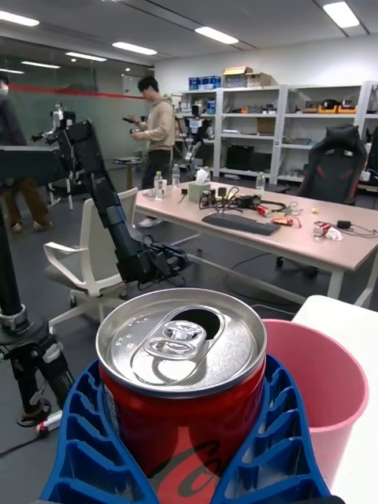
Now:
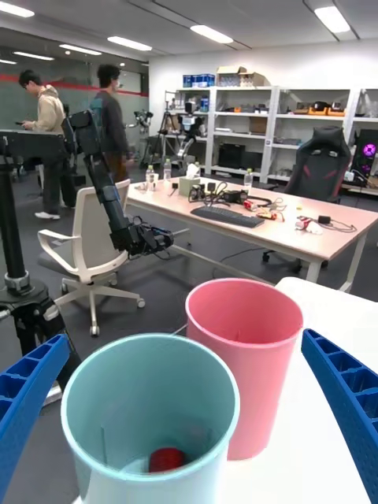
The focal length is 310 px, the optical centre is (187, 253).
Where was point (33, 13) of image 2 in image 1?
[38, 22]
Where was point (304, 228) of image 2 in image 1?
[323, 235]
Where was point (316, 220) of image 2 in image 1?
[336, 226]
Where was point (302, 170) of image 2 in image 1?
[315, 171]
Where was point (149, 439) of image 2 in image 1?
out of view
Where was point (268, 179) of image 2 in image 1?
[278, 180]
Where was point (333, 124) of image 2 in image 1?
[345, 122]
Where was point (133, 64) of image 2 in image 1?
[138, 69]
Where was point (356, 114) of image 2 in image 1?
[368, 111]
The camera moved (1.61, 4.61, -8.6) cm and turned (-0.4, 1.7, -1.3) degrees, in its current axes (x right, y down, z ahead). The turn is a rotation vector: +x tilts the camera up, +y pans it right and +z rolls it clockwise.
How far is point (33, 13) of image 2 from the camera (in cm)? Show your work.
Same point in image 1: (38, 22)
Lens distortion: small
With the camera's turn undone = (38, 22) rotated by (0.4, -1.7, 1.3) degrees = (31, 12)
Parallax in x = 31 − 33 = -2 px, too small to triangulate
Depth ≈ 512.7 cm
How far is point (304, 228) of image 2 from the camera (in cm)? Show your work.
Same point in image 1: (323, 235)
Lens distortion: small
With the camera's turn undone = (323, 235) rotated by (0.4, -1.7, 1.3) degrees = (313, 236)
Parallax in x = 313 − 304 = 9 px, too small to triangulate
Depth ≈ 172.8 cm
